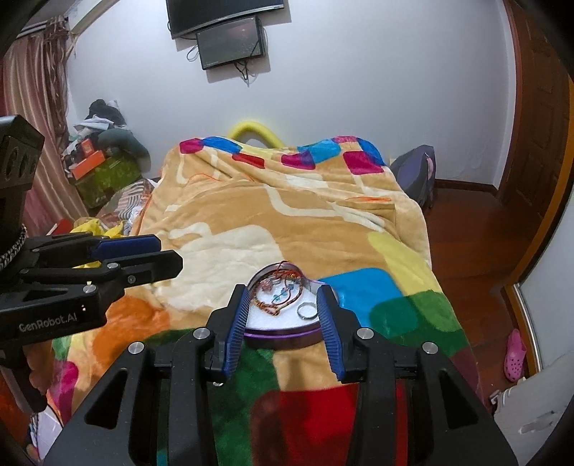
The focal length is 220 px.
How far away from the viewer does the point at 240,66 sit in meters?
1.047

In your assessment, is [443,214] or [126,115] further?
[126,115]

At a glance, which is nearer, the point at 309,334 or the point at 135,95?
the point at 309,334

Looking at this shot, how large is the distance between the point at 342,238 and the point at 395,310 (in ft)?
0.447

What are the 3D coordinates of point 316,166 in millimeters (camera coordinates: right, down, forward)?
(119, -226, 684)

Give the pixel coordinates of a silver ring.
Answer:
(307,310)

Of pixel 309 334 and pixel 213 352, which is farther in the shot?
pixel 309 334

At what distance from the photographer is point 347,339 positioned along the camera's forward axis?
75mm

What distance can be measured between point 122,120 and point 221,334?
6.482 ft

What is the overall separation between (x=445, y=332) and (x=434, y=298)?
5.1 centimetres

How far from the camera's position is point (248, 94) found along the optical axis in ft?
3.852

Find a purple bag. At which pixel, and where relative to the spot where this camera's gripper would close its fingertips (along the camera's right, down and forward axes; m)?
(416,176), offset (0.806, -0.395, 0.963)

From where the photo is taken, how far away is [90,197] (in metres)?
1.262

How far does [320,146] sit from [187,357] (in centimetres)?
74.4

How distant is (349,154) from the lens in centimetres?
63.9

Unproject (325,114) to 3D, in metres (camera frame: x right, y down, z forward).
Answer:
(0.283, -0.764, 1.208)

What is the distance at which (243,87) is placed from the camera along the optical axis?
1.146 meters

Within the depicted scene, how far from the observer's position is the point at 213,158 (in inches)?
25.13

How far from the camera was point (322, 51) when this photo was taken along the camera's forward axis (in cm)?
93.2
